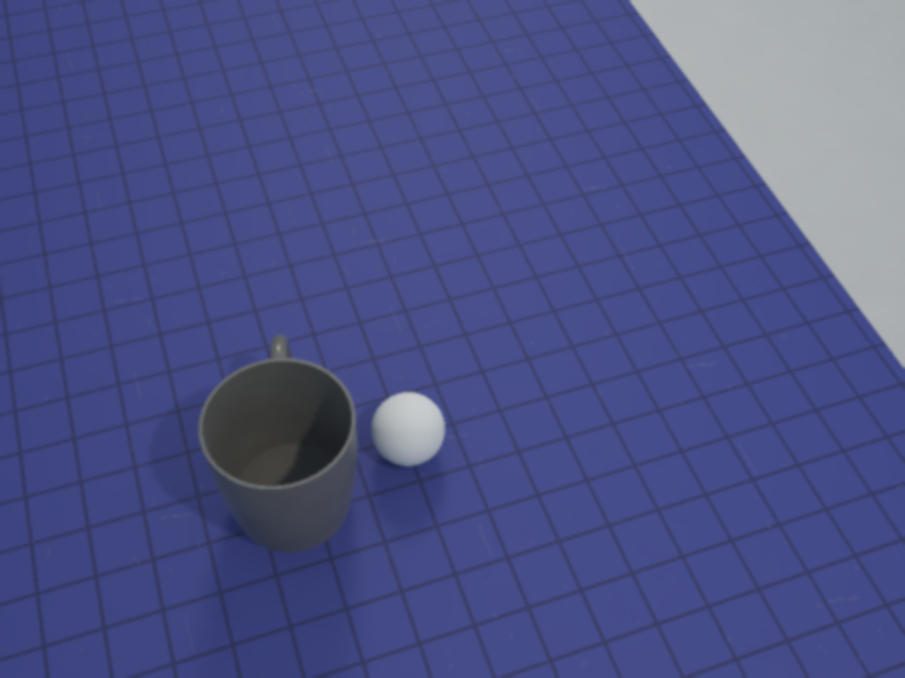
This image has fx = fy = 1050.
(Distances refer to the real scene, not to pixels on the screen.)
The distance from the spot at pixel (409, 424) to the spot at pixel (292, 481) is 7.7 cm.
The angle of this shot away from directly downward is 37 degrees.
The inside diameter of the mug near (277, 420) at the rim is 7.7 cm.
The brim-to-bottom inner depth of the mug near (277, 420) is 7.6 cm.
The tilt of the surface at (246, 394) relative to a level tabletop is 88 degrees.
